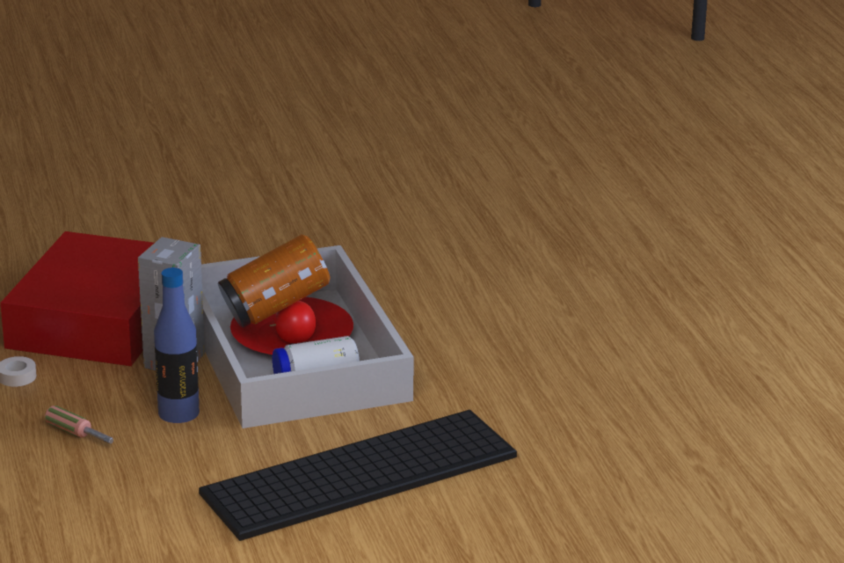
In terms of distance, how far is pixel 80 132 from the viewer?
161.82 inches

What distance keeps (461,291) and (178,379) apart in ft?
1.94

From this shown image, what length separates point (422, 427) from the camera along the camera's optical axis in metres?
3.16

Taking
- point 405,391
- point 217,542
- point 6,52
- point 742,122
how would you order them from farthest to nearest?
point 6,52 → point 742,122 → point 405,391 → point 217,542

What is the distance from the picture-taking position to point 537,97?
428.1 centimetres

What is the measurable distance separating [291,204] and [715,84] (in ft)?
3.23

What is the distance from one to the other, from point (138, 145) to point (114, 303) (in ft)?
2.54

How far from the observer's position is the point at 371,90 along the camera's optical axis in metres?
4.30

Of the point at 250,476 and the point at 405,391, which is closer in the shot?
the point at 250,476

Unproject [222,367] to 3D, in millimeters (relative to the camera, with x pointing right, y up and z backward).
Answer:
(-295, -127, -3260)

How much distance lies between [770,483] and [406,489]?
1.667 feet

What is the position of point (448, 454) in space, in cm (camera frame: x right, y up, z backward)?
(3.8, -24.3, -309.4)

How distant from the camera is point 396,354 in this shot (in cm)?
326.7

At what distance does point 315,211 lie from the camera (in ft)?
12.54

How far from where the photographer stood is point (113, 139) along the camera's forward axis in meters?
4.08

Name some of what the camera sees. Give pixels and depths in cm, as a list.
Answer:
- screwdriver (73, 424): 314.5 cm

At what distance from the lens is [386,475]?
3.05 m

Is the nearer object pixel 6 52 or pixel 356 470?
pixel 356 470
